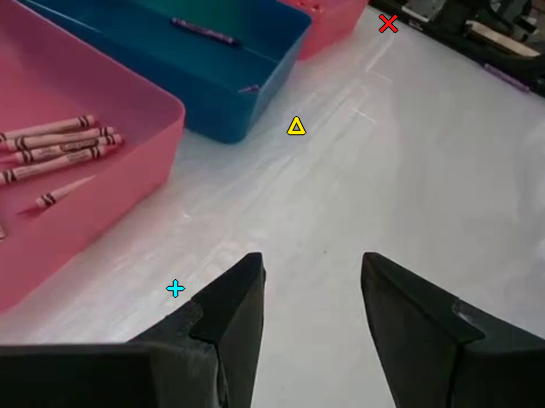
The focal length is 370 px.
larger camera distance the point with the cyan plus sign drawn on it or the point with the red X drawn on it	The point with the red X drawn on it.
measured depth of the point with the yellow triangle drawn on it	0.406 m.
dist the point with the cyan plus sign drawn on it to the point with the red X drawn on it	0.631 m.
